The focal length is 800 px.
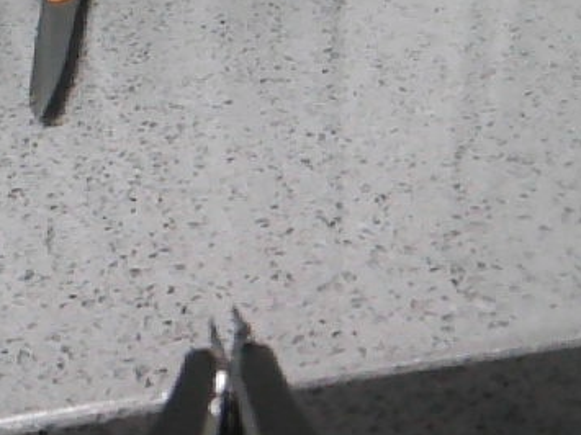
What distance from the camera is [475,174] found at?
8.69 inches

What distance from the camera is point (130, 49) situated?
283mm

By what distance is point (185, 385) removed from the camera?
100 millimetres

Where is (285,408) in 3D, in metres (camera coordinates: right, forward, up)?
(-0.001, 0.095, -0.022)

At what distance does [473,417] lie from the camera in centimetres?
18.1

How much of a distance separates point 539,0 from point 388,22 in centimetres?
5.6

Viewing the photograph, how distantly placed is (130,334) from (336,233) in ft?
0.190

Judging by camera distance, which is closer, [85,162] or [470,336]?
[470,336]

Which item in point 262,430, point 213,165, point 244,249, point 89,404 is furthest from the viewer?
point 213,165

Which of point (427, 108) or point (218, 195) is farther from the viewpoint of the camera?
point (427, 108)

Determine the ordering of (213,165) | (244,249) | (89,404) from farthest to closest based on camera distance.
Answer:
1. (213,165)
2. (244,249)
3. (89,404)

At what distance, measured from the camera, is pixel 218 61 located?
274 mm

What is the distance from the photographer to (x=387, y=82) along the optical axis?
25.8 cm

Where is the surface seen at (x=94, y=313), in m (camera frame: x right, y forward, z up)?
(-0.046, 0.184, -0.022)

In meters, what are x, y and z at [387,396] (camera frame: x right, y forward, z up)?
(0.020, 0.173, -0.038)

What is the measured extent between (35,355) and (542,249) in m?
0.120

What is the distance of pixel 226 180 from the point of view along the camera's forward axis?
0.726 feet

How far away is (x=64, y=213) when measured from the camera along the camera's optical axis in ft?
0.698

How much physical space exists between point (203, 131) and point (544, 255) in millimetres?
103

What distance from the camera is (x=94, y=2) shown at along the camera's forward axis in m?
0.314

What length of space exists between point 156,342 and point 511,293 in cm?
8.1

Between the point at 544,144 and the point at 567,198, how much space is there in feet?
0.079

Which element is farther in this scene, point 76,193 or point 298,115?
point 298,115
